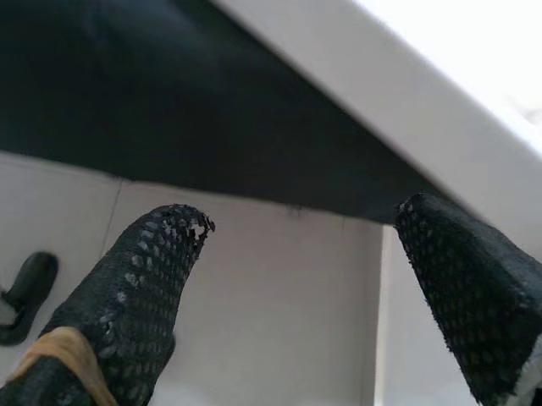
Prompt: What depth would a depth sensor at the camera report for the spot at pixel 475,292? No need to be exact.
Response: Roughly 7 cm

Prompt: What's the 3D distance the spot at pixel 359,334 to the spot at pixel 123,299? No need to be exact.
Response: Roughly 87 cm

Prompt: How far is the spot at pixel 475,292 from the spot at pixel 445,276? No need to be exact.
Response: Roughly 1 cm

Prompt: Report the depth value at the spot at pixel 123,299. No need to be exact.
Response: Roughly 6 cm

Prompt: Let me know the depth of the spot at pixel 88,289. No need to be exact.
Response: Roughly 6 cm

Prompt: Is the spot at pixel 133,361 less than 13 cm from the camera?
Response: Yes

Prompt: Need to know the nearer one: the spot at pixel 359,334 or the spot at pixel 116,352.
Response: The spot at pixel 116,352

